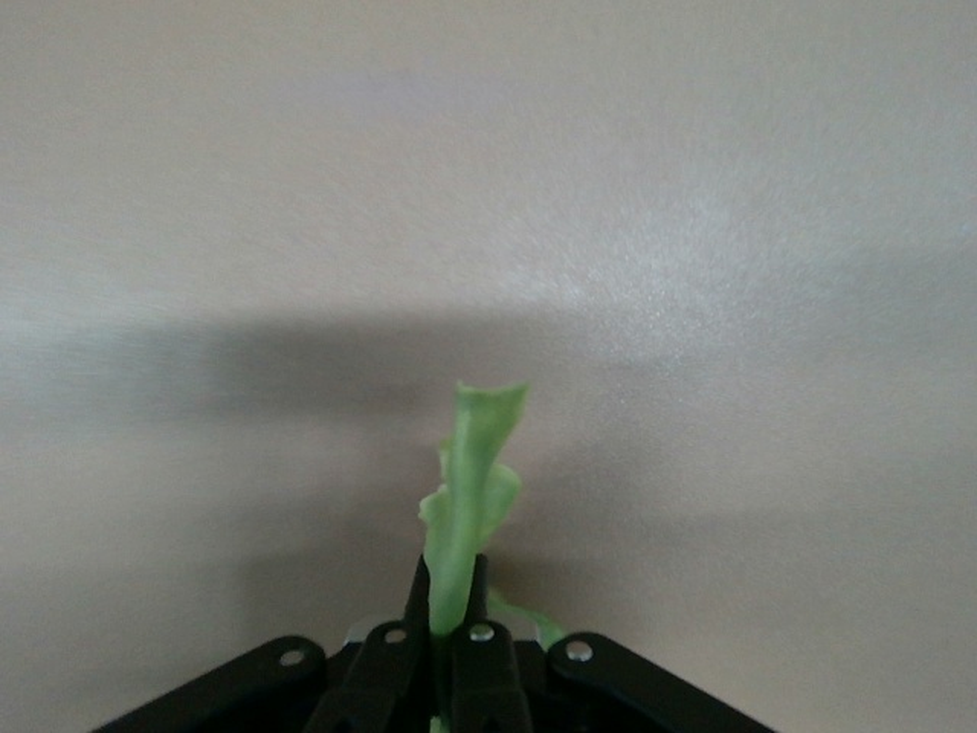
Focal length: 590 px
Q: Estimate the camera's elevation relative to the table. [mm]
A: 169 mm
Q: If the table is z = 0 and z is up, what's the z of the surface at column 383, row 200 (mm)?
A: 0 mm
